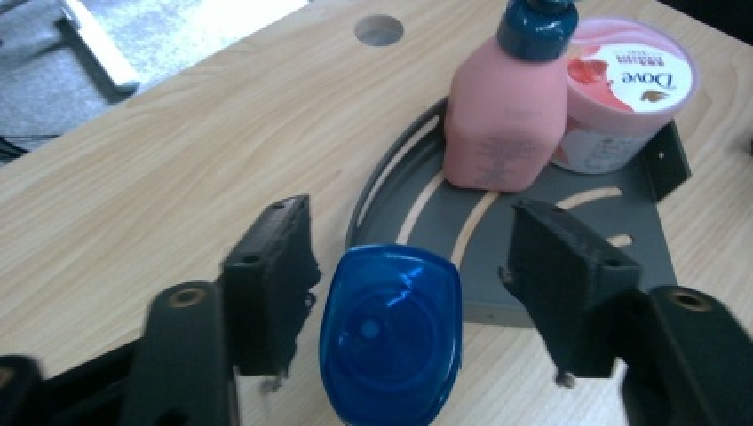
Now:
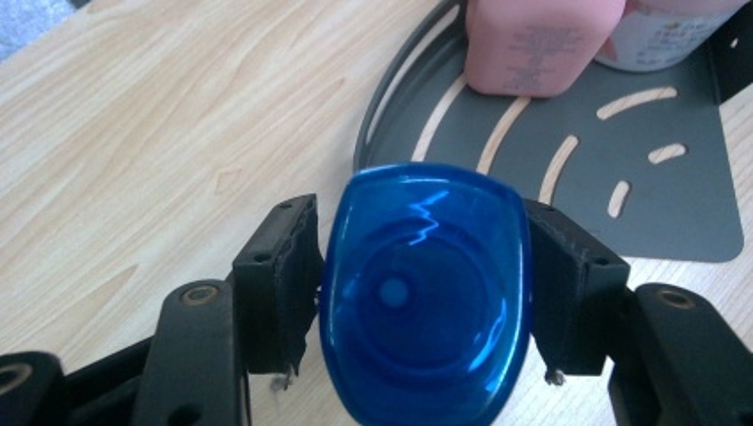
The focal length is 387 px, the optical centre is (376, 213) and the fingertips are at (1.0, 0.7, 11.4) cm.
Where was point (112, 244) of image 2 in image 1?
[119, 307]
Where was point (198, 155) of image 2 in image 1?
[208, 230]
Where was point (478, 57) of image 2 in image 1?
[453, 159]
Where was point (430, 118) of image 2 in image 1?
[414, 205]
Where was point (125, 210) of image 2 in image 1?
[135, 276]
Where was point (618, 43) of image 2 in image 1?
[568, 151]
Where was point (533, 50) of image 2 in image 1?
[497, 156]
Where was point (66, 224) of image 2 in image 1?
[79, 288]
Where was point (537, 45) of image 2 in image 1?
[499, 152]
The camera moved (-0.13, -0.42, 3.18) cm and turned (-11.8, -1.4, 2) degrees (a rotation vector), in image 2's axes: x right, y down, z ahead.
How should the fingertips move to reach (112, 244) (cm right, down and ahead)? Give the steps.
Same point in image 1: (119, 307)
Lens distortion: small
With the camera's turn undone = (119, 307) rotated by (11.8, 1.4, -2) degrees = (142, 233)
Parallax in x = 142 - 112 = 30 px
Pixels from centre = 142 - 376 = -234 px
Depth = (focal length * move right - pixels from centre * move ahead) / parallax = (387 * (-0.13) - (-234) * 3.18) / 30 = (-50.31 - (-744.12)) / 30 = 693.81 / 30 = 23.1 cm
Right of the camera ~ -15.9 cm
Down from the camera ~ 1.8 cm
Offset = (right, down, depth) - fingertips = (-15.9, 1.8, 23.1) - (1.0, 0.7, 11.4) = (-16.9, 1.1, 11.7) cm
Is that point where the fingertips would close? no
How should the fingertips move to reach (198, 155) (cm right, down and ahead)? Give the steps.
Same point in image 1: (208, 230)
Lens distortion: small
With the camera's turn undone = (208, 230) rotated by (11.8, 1.4, -2) degrees = (217, 156)
Parallax in x = 217 - 198 = 19 px
Pixels from centre = 217 - 376 = -159 px
Depth = (focal length * move right - pixels from centre * move ahead) / parallax = (387 * (-0.13) - (-159) * 3.18) / 19 = (-50.31 - (-505.62)) / 19 = 455.31 / 19 = 24.0 cm
Right of the camera ~ -11.2 cm
Down from the camera ~ -3.6 cm
Offset = (right, down, depth) - fingertips = (-11.2, -3.6, 24.0) - (1.0, 0.7, 11.4) = (-12.2, -4.3, 12.6) cm
Is that point where the fingertips would close? no
